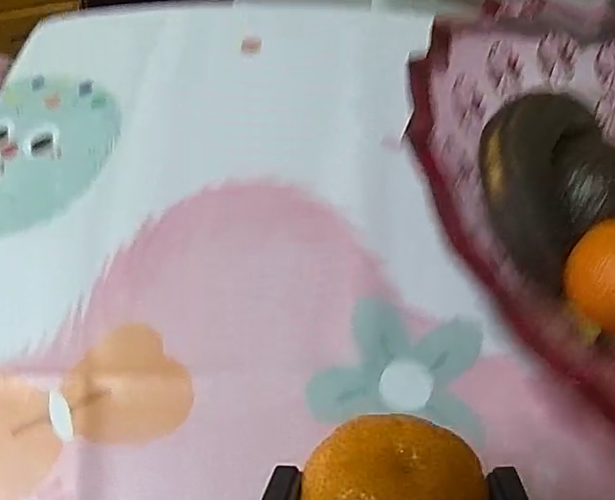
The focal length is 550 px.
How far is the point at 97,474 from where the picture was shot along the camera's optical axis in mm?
181

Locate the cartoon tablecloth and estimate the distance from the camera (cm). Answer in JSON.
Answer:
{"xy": [176, 274], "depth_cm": 22.8}

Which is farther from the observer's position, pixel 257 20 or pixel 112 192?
pixel 257 20

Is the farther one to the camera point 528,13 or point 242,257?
point 528,13

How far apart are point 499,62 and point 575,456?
7.39 inches

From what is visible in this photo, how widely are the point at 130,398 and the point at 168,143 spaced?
13.1 cm

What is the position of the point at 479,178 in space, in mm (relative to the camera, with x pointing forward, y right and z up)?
(213, 68, 30)

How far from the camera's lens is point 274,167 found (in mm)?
263

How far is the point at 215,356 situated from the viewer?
0.686ft

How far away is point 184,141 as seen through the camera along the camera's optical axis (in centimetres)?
27.0

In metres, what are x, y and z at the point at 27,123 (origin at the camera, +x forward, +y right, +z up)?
(0.277, -0.159, 0.076)

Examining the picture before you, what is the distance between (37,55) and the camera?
1.020 ft

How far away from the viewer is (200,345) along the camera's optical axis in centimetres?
21.1

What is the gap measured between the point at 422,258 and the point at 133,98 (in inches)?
7.07

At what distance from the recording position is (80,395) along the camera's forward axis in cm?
19.7

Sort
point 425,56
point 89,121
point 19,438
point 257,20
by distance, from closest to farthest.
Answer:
point 19,438 < point 425,56 < point 89,121 < point 257,20

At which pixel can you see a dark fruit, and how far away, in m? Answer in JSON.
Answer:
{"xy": [555, 185], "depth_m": 0.206}

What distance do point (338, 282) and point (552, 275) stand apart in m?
0.087

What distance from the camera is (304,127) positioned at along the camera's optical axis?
279 millimetres
